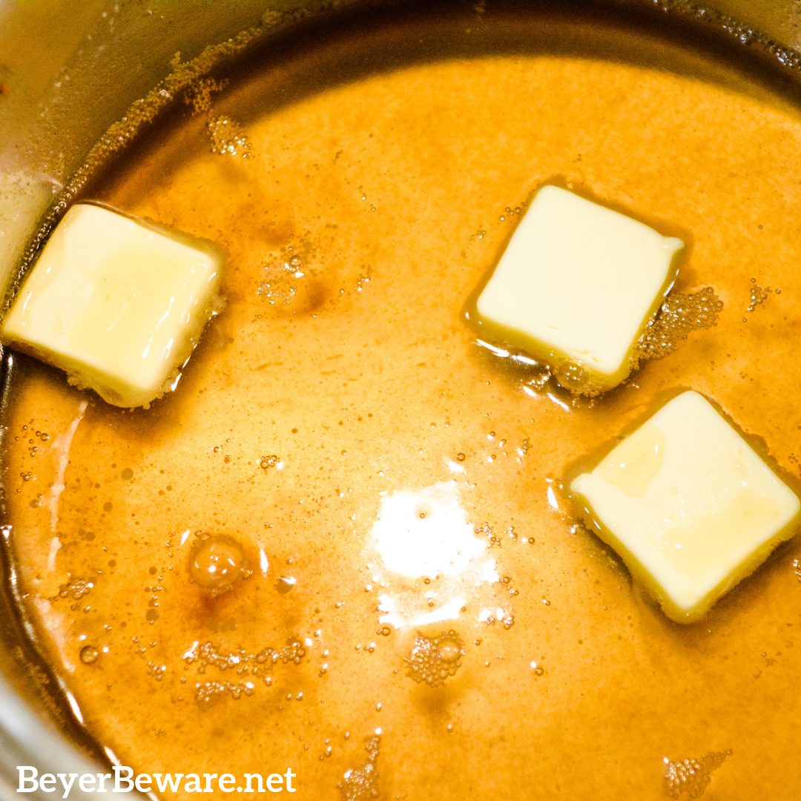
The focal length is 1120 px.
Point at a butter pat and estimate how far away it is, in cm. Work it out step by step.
Pixel: (577, 287)
Edges: (532, 354), (627, 216)
Size in the image = √((627 − 532)² + (354 − 216)²) = 168 px
Physical size ≈ 3.5 cm
Distance = focal length × physical size ÷ size in the image = 1120 × 3.5 ÷ 168 = 23.3 cm
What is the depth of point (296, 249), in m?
0.25
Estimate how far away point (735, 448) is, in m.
0.23
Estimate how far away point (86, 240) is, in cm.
23.8
